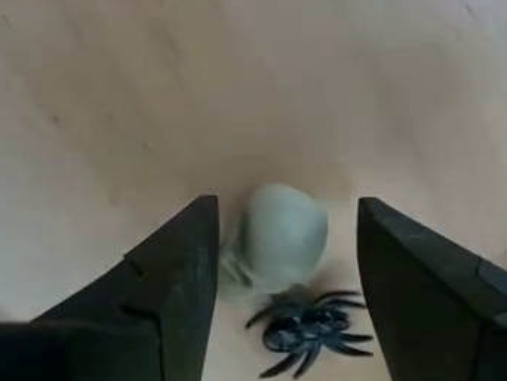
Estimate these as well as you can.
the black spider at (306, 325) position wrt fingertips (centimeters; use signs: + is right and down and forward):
0.4, 3.2, 0.3
